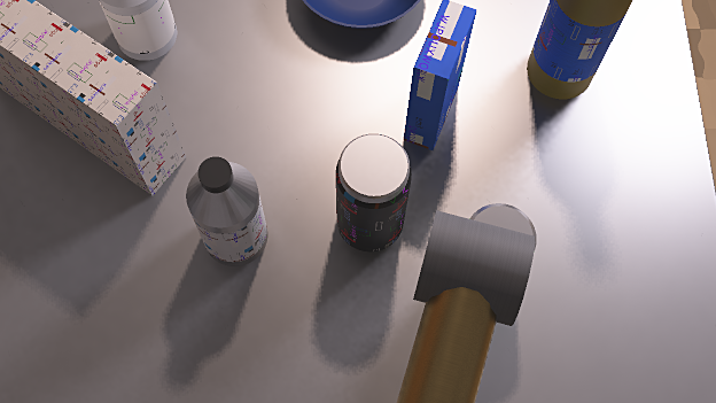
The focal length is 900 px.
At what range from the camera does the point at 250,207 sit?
2.731ft

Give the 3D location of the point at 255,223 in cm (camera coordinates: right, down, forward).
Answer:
(-9.9, 2.1, 86.4)

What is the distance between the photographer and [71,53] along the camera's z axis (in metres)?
0.837

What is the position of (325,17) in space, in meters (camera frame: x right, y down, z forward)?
(-0.037, -0.207, 1.005)

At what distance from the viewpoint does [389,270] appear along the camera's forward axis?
938 millimetres

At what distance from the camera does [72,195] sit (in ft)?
3.163

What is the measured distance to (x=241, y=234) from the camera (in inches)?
33.81

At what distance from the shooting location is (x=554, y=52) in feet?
3.087

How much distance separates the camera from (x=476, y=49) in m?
1.038

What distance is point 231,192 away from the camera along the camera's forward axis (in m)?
0.811

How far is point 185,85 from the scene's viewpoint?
1016 millimetres

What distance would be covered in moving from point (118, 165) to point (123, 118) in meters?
0.144

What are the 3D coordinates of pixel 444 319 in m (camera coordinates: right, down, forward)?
(0.053, 0.072, 0.549)
